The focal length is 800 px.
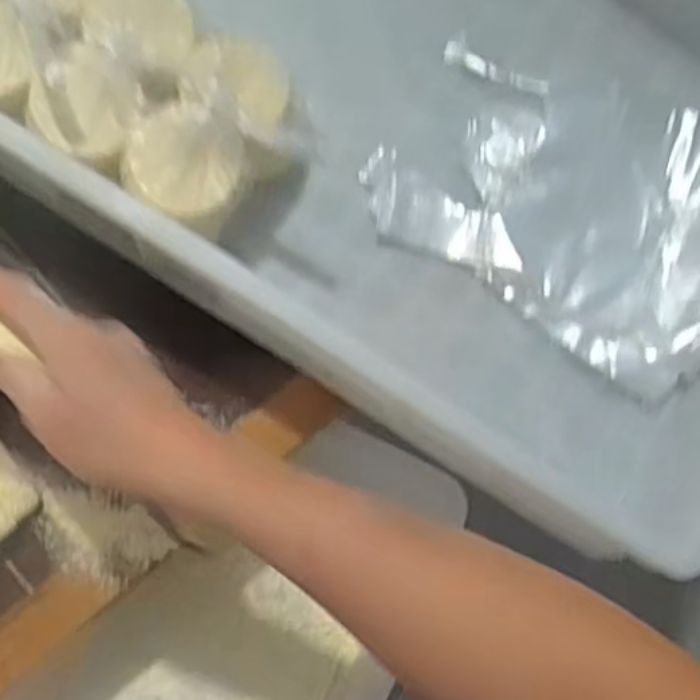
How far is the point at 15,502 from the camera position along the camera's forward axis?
1.726 ft

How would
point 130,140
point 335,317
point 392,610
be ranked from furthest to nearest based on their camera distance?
point 335,317
point 130,140
point 392,610

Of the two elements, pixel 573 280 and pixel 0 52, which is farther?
pixel 573 280

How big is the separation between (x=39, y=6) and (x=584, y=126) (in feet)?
1.295

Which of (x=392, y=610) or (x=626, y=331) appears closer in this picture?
(x=392, y=610)

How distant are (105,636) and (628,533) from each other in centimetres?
45.4

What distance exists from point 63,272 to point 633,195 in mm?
439

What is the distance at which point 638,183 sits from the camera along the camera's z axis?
25.80 inches

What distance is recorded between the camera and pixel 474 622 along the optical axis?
351mm

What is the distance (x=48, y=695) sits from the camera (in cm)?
68.0

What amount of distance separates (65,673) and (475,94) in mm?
601

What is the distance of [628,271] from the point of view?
634mm

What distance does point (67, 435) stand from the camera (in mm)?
407

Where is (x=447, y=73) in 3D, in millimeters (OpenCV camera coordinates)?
(74, -213, 648)

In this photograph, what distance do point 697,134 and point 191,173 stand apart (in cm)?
40.5

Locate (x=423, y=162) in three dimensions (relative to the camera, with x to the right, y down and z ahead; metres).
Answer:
(0.055, -0.141, 0.629)

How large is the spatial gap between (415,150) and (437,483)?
0.849ft

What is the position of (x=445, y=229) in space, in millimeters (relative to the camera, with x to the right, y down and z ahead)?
(71, -88, 612)

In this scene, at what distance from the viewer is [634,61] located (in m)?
0.667

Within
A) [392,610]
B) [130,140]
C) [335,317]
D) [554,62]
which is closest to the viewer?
[392,610]

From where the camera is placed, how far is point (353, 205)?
610mm

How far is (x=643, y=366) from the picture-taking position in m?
0.621

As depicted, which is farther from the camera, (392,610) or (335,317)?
(335,317)
